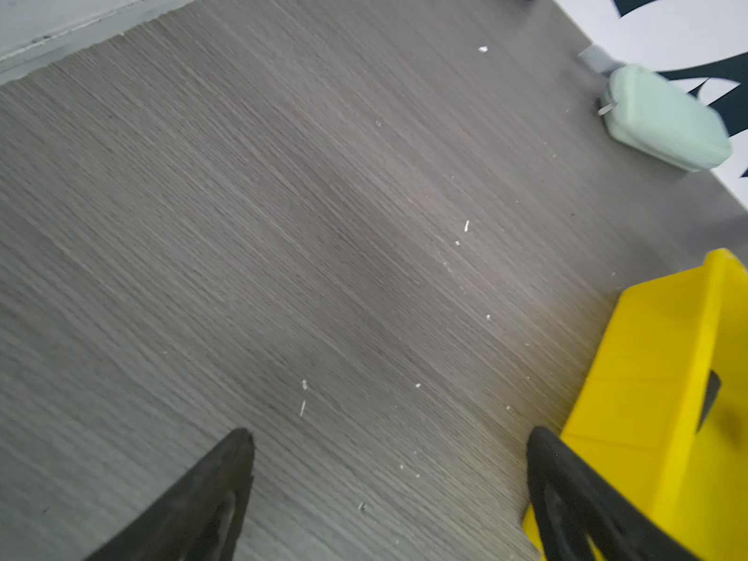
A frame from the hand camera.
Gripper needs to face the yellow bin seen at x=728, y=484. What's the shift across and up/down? right 0.29m; down 0.17m
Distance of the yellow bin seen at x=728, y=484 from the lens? 0.26m
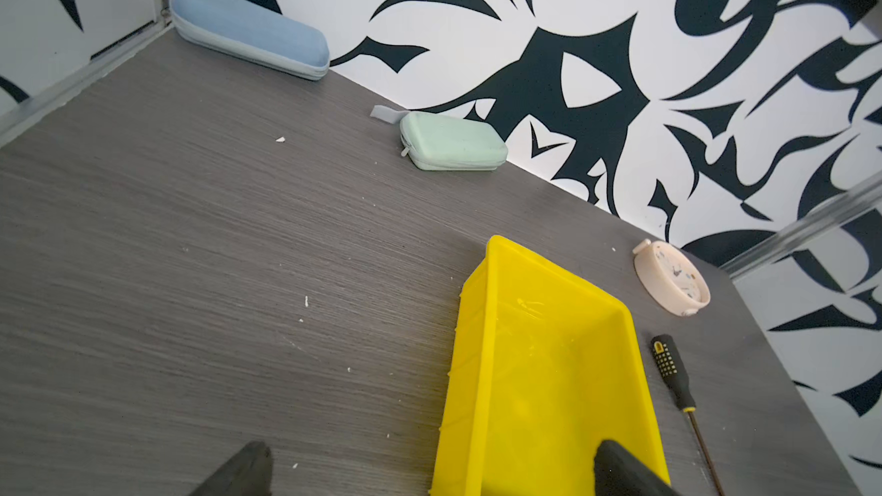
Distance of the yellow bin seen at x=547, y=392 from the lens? 0.35m
